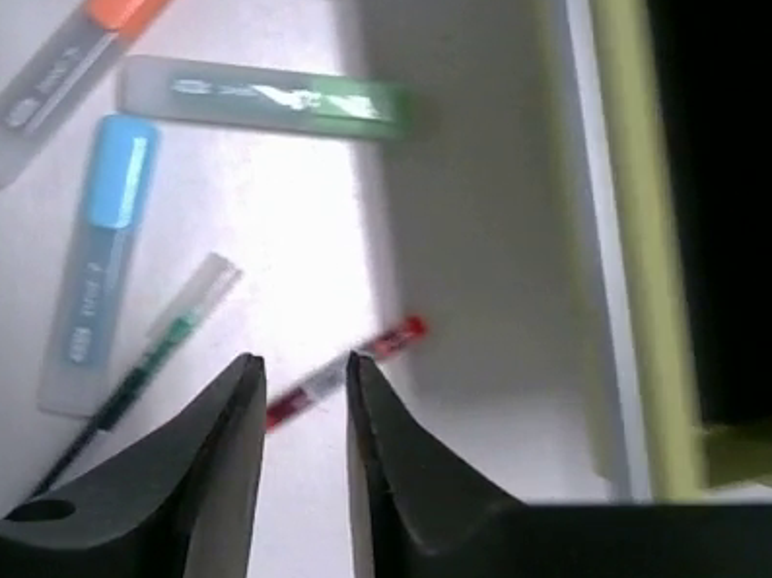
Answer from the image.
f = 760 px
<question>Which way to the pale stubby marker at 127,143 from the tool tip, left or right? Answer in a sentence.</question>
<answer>The pale stubby marker at 127,143 lies to the gripper's left.</answer>
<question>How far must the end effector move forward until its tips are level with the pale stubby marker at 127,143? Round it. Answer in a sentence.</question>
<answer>The remaining forward travel before the fingers are even with the pale stubby marker at 127,143 is 15 centimetres.</answer>
